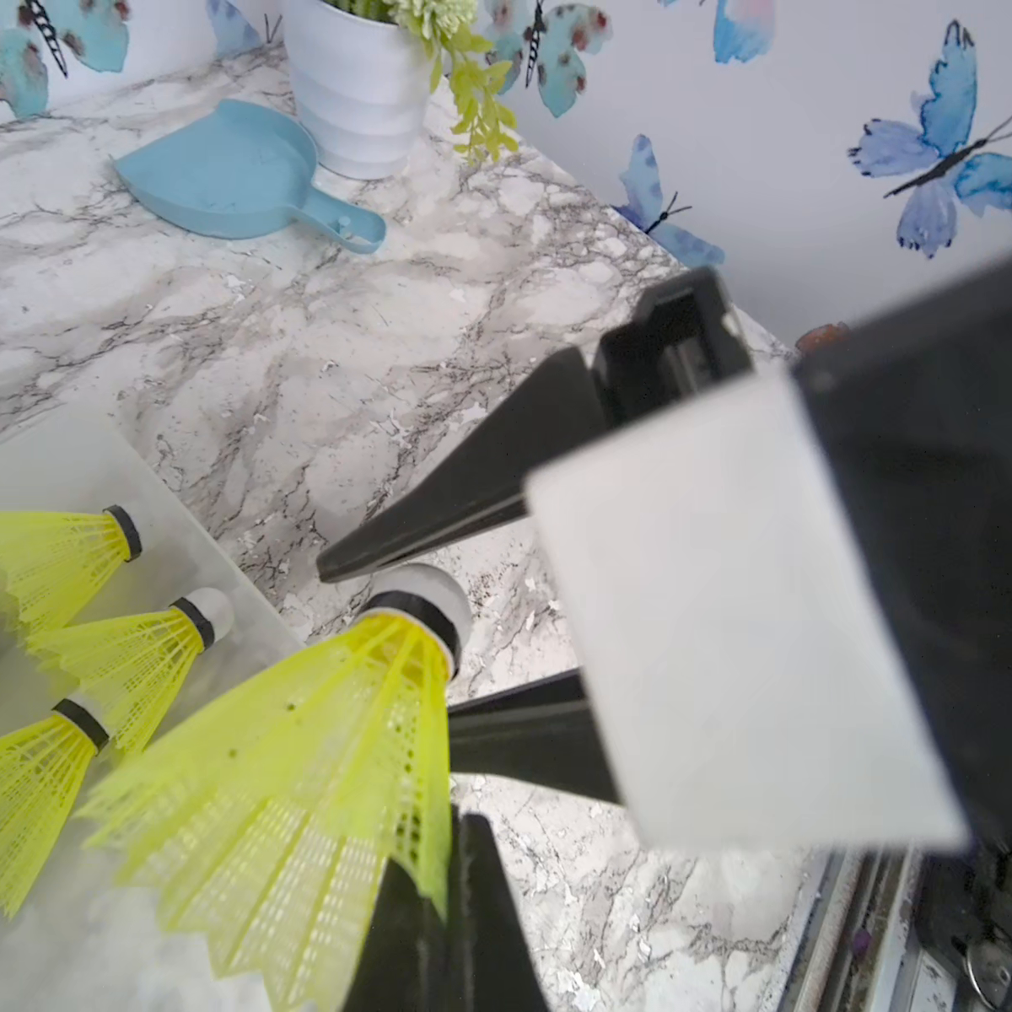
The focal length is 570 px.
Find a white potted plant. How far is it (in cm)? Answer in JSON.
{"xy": [370, 51], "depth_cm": 38.5}
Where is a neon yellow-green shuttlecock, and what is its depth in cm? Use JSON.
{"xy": [129, 659], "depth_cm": 23.5}
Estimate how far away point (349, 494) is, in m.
0.345
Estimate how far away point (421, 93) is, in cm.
42.6
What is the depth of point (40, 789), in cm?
21.2
